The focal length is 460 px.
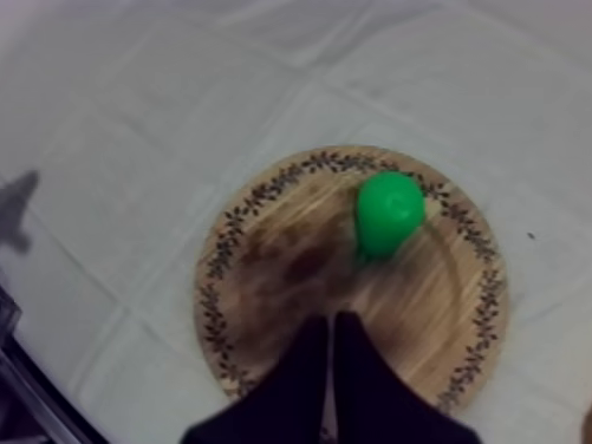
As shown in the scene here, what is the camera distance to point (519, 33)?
0.50 metres

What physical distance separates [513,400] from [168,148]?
45.9 cm

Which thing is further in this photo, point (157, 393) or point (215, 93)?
point (215, 93)

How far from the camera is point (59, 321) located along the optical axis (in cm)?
47.1

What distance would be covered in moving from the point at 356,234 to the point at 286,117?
155 mm

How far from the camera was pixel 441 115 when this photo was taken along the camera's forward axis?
0.48 meters

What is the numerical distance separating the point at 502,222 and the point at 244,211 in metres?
0.27

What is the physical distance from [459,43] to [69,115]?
51.0 cm

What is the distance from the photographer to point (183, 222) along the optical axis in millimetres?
484

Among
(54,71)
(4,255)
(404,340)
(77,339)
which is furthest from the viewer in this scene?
(54,71)

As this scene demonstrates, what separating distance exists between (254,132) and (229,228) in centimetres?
11.3

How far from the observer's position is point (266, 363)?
42.8cm

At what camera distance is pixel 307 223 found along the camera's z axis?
0.46 metres

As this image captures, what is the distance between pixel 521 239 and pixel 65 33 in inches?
27.03

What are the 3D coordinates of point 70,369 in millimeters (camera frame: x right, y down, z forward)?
(-257, 162, 454)

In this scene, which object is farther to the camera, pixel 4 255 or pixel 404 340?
pixel 4 255

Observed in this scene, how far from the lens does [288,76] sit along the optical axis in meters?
0.52

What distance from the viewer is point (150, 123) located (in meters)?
0.53

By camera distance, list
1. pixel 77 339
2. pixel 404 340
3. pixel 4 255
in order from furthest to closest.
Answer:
pixel 4 255 > pixel 77 339 > pixel 404 340

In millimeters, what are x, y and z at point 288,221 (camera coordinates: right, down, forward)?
(-7, -1, 466)

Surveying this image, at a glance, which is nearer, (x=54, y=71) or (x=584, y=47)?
(x=584, y=47)

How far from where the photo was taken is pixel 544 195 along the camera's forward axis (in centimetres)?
44.1

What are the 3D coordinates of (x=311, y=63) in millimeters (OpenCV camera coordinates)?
(16, -188, 522)
